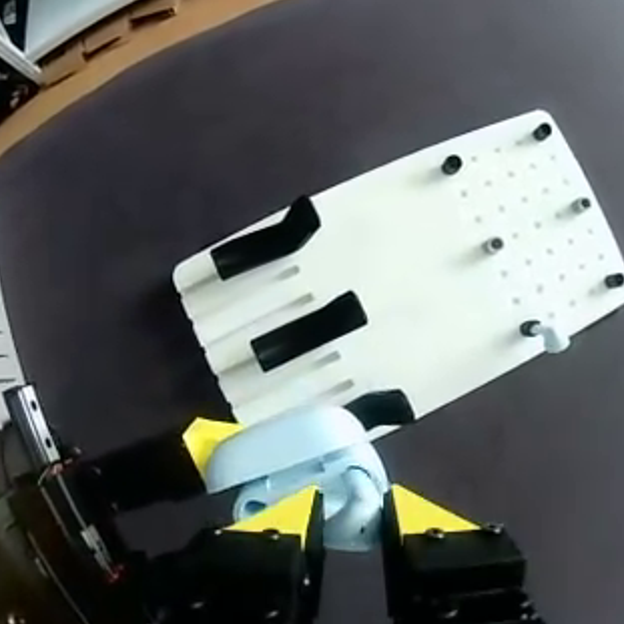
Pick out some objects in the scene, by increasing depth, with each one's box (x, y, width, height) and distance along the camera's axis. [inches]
- cardboard box: [42, 42, 44, 44], 35.6 in
- cardboard box: [82, 14, 48, 44], 35.7 in

